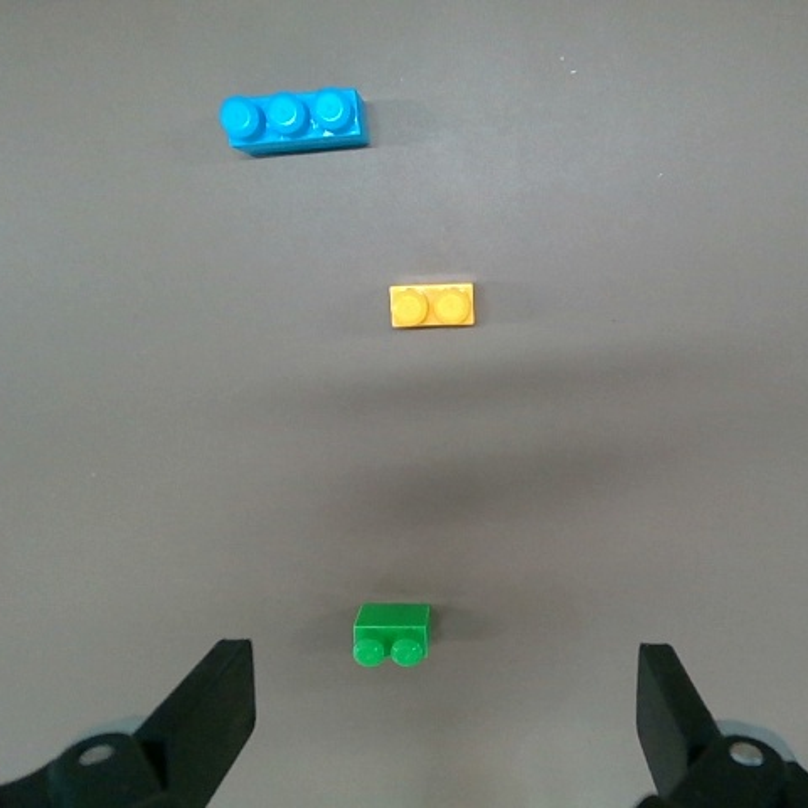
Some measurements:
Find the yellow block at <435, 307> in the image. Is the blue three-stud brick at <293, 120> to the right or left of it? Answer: left
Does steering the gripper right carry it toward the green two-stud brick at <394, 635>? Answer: No
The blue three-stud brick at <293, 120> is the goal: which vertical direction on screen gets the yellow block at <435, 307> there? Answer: up
